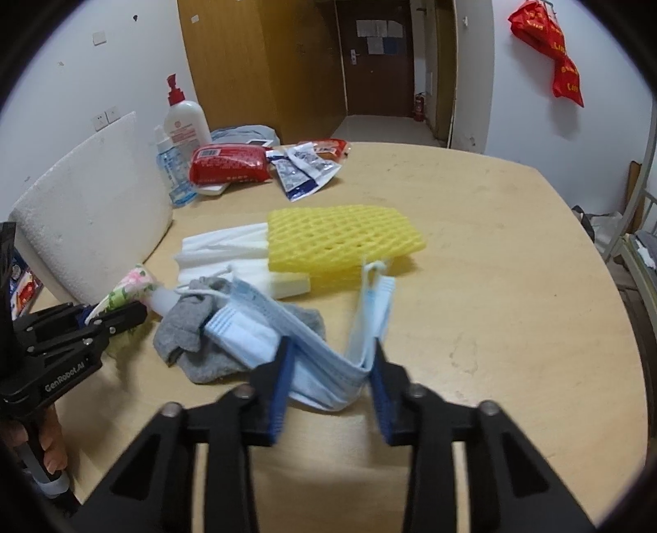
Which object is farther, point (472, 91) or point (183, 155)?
point (472, 91)

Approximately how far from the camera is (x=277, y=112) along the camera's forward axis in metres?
1.311

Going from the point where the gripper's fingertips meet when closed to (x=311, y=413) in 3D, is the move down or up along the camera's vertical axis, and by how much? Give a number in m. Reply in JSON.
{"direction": "down", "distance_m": 0.039}

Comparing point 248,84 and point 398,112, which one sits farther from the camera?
point 398,112

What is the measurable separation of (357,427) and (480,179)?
32.8 centimetres

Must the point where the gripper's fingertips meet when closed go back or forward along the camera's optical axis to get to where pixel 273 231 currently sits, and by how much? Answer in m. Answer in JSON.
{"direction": "forward", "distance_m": 0.032}

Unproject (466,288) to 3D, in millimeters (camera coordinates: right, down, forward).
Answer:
(104, 7, 170)

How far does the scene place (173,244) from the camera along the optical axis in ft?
0.820

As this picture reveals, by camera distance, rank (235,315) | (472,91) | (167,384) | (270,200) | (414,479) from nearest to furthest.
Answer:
1. (414,479)
2. (235,315)
3. (167,384)
4. (270,200)
5. (472,91)

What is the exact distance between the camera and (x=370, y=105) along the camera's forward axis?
308.5 cm

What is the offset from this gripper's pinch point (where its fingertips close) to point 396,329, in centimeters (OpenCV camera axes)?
(4.2, -0.4, 2.7)

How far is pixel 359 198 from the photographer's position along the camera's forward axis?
0.260 meters

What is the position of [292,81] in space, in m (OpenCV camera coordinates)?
(-0.268, -1.436, 1.392)

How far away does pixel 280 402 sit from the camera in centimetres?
7.5

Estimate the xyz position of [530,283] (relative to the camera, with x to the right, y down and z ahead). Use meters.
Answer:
(0.171, 0.003, 0.164)

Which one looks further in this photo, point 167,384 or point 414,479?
point 167,384

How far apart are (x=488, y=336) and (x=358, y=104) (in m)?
4.020

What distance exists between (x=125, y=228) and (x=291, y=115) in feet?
5.636

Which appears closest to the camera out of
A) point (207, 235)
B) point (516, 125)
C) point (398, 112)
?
point (207, 235)

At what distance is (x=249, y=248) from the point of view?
196 millimetres

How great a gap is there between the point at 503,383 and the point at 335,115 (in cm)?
331.8

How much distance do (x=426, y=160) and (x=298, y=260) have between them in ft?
0.919

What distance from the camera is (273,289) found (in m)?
0.177

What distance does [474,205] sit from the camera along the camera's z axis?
238 mm

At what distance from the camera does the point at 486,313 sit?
0.505ft

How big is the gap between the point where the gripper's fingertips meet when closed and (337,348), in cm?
2.4

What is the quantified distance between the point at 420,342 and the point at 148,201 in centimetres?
30.4
